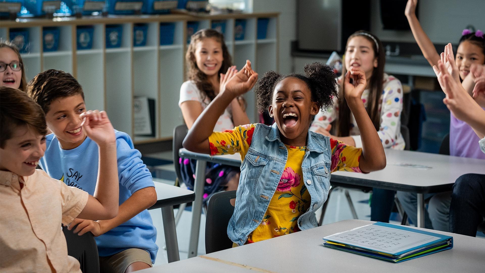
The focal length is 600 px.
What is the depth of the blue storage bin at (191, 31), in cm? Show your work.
Endpoints: (188, 21), (188, 43)
Physical size ≈ 22.5 cm
Size in pixels = 43 − 21 = 22 px
Depth = focal length × physical size / size in pixels = 600 × 22.5 / 22 = 613.6 cm
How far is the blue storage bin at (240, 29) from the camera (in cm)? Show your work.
Endpoints: (240, 19), (238, 40)
Physical size ≈ 22.8 cm
Size in pixels = √((240 − 238)² + (40 − 19)²) = 21 px
Depth = focal length × physical size / size in pixels = 600 × 22.8 / 21 = 651.4 cm
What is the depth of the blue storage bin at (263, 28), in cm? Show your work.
Endpoints: (263, 18), (262, 39)
Physical size ≈ 23.4 cm
Size in pixels = √((263 − 262)² + (39 − 18)²) = 21 px
Depth = focal length × physical size / size in pixels = 600 × 23.4 / 21 = 668.6 cm
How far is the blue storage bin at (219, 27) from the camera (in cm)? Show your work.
Endpoints: (211, 27), (225, 27)
Physical size ≈ 15.1 cm
Size in pixels = 225 − 211 = 14 px
Depth = focal length × physical size / size in pixels = 600 × 15.1 / 14 = 647.1 cm
